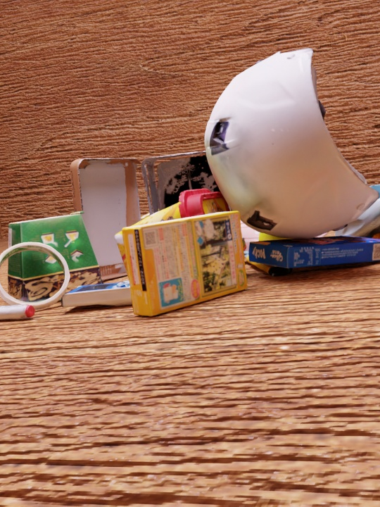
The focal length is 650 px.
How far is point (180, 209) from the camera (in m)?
0.734
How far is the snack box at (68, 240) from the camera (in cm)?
84.3
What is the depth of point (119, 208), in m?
0.927
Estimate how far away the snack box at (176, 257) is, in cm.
65.9
